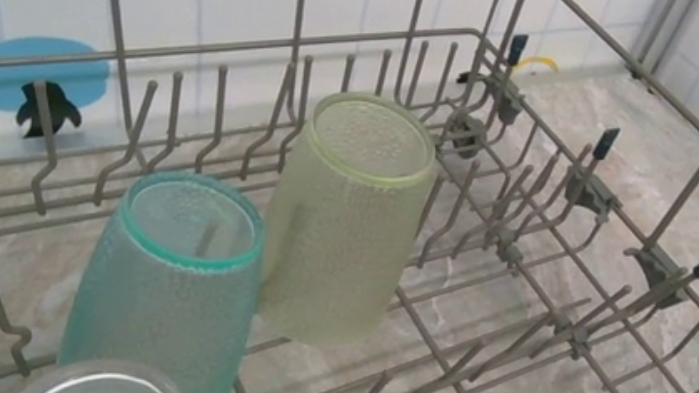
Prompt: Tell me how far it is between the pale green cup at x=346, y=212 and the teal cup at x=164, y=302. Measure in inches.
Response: about 3.2 in

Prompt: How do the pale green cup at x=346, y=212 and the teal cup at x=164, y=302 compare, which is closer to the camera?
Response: the teal cup

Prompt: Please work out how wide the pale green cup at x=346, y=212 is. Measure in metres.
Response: about 0.070 m

